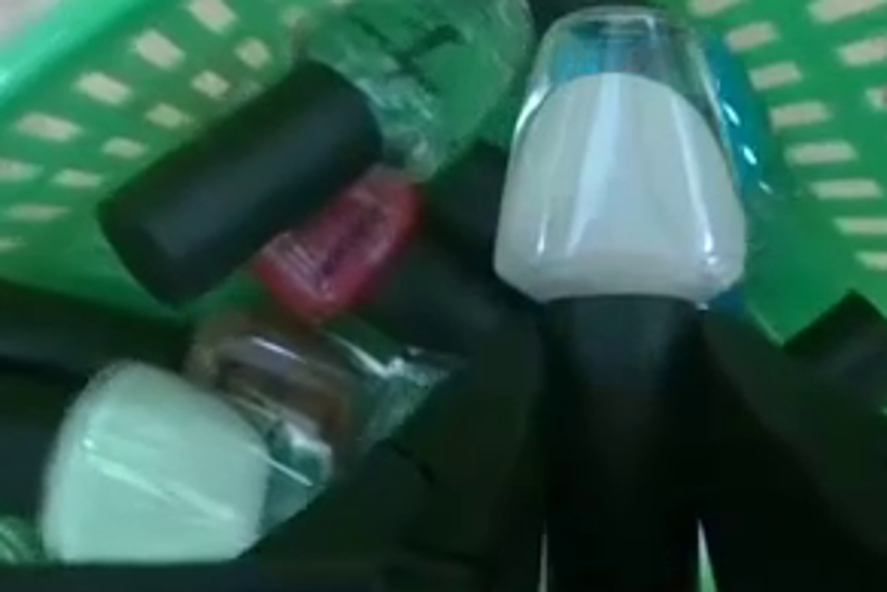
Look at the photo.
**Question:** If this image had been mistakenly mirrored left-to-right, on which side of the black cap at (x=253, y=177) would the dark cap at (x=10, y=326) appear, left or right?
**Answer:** right

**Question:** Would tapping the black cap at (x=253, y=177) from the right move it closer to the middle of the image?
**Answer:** no

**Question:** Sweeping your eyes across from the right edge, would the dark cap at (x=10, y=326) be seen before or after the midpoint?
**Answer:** after

